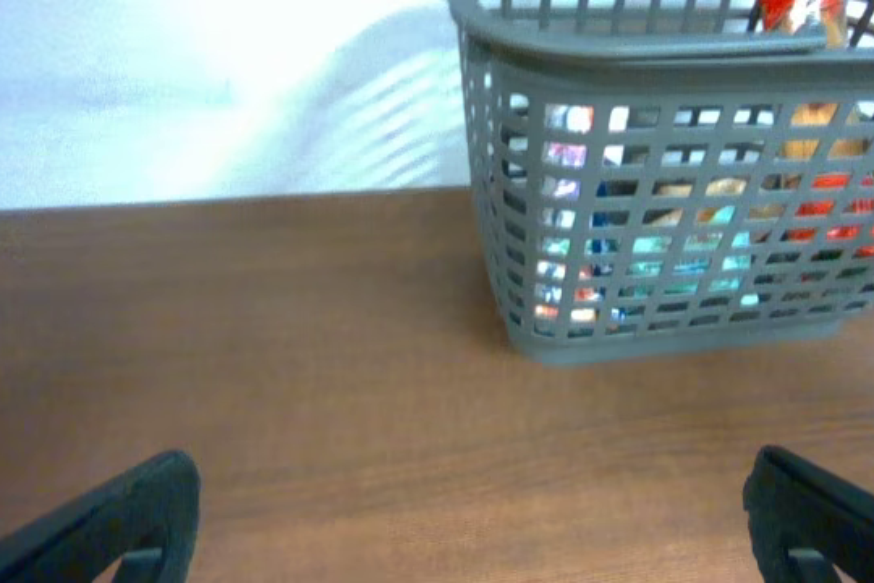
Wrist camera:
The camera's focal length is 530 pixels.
**Is the basket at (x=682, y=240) right of the gripper or left of it?**
right

**In the direction the gripper is pointing, how far off is the basket (mm)? Digits only.**
261

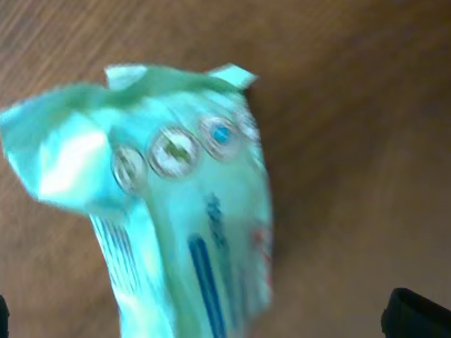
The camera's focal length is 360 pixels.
**Is the teal wipes packet right of the gripper or left of it?**
left

**In the direction the gripper is pointing, how far off is the teal wipes packet (mm)? Digits only.**
14

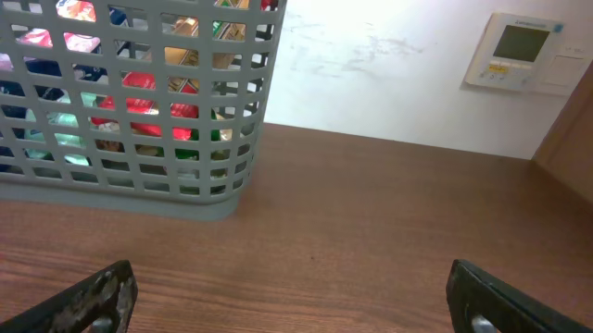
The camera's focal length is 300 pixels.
**Is the pale green packet at (x=65, y=119) right of the gripper or left of it?**
left

**In the direction the gripper is pointing, how far off is the pale green packet at (x=65, y=119) (mm)? Digits only.**
188

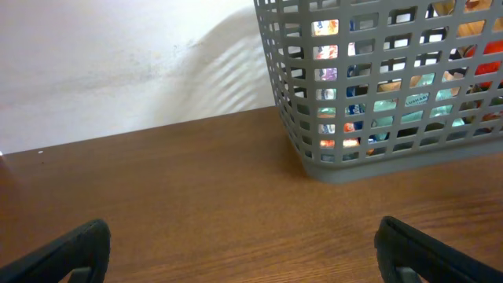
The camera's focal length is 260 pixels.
**Is the basket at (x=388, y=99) right of the gripper or left of it?**
right

**In the direction the gripper is pointing, how far off is the basket (mm)? Digits only.**
202

